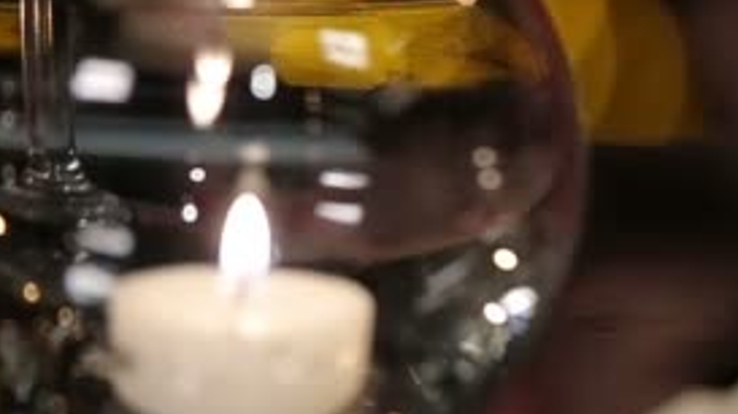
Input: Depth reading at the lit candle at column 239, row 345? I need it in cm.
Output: Approx. 42.1 centimetres
